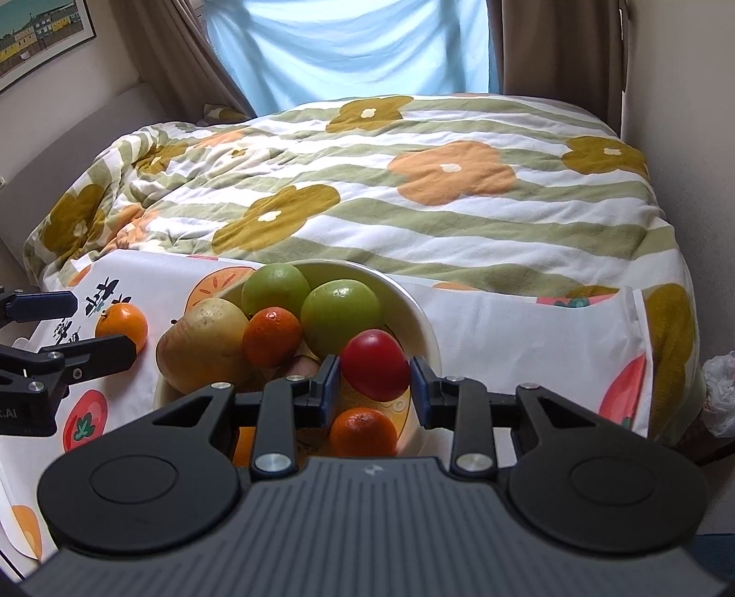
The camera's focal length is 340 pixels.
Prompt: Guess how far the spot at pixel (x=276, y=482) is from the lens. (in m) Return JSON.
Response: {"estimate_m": 0.051}

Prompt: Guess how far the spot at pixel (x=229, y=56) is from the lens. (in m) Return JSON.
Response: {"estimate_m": 1.350}

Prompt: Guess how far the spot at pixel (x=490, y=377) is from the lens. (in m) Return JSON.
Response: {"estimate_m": 0.208}

